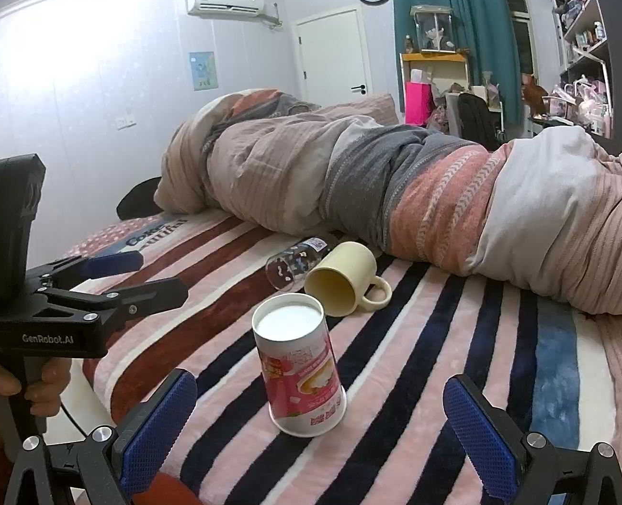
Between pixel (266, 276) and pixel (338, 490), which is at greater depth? pixel (266, 276)
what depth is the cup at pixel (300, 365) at 20.7cm
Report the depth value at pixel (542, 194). 27.8cm
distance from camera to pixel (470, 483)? 16.5cm
